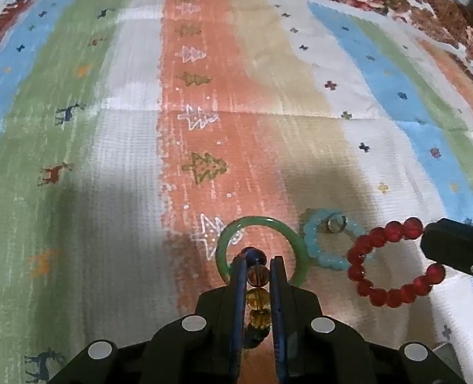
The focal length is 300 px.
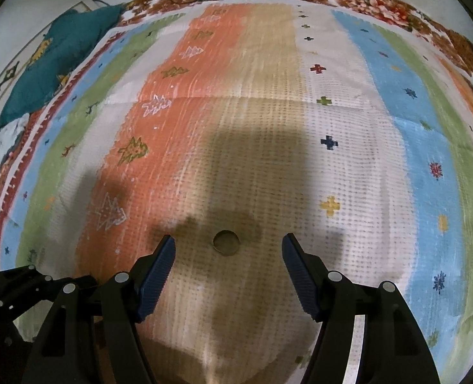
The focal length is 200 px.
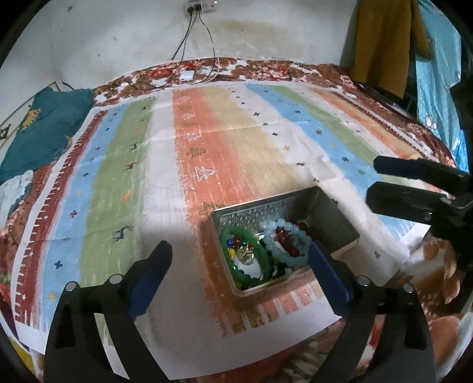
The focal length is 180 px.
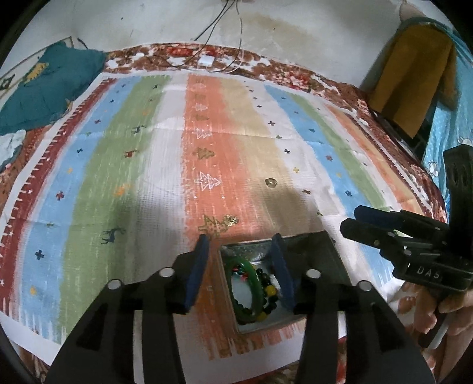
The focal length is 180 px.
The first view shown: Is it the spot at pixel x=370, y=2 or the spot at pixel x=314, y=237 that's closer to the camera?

the spot at pixel x=314, y=237

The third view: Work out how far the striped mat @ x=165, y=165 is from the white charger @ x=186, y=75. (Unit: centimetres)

roughly 72.7 cm

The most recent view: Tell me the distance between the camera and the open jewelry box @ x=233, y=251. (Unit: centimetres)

roughly 18.0 cm

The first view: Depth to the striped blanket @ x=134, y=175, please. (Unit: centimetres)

roughly 25.8 cm

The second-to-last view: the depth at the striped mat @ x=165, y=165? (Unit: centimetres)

roughly 32.8 cm

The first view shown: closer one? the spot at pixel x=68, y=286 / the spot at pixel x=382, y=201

the spot at pixel x=68, y=286

